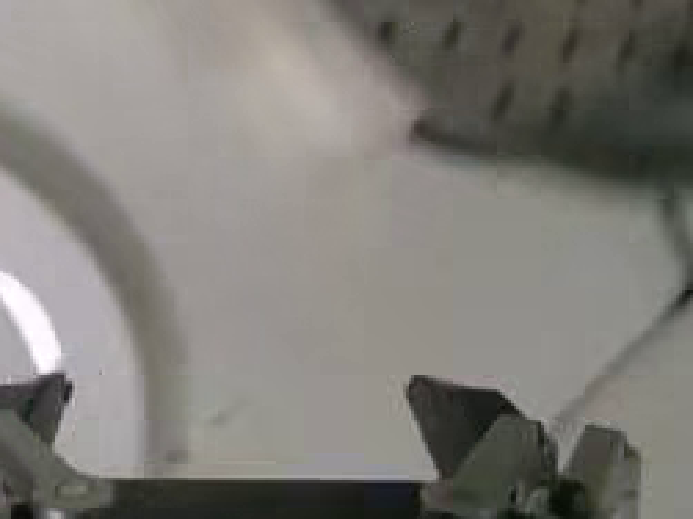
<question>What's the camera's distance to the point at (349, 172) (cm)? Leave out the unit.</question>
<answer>47.4</answer>
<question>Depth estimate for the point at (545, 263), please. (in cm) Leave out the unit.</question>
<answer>52.8</answer>
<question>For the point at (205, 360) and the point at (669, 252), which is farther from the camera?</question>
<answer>point at (669, 252)</answer>
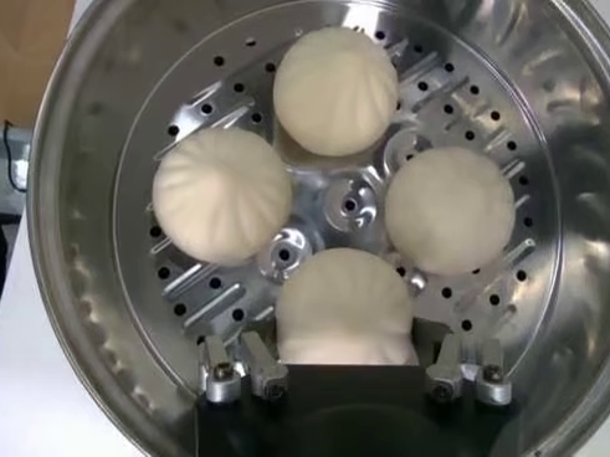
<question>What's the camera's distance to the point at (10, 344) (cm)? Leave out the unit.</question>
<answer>37.2</answer>
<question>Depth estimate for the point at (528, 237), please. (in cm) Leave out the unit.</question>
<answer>25.1</answer>
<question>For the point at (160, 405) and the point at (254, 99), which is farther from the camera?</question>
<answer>point at (254, 99)</answer>
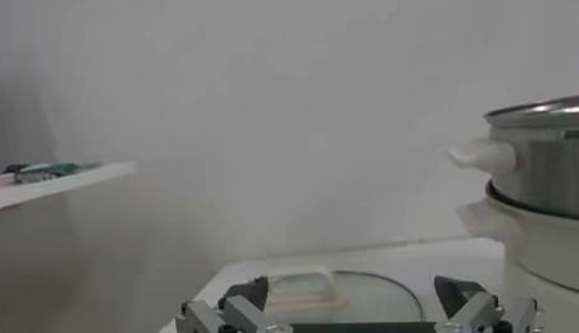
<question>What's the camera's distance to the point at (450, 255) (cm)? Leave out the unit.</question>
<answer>61.7</answer>
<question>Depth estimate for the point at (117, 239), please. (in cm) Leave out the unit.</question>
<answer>81.9</answer>
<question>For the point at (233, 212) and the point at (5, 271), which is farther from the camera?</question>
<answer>point at (5, 271)</answer>
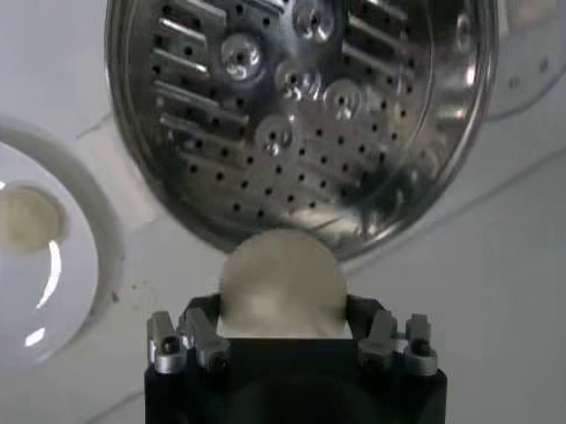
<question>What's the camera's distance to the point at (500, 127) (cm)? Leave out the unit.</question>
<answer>57.5</answer>
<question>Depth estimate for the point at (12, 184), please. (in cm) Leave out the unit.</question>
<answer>41.1</answer>
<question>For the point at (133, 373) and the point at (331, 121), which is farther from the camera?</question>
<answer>point at (133, 373)</answer>
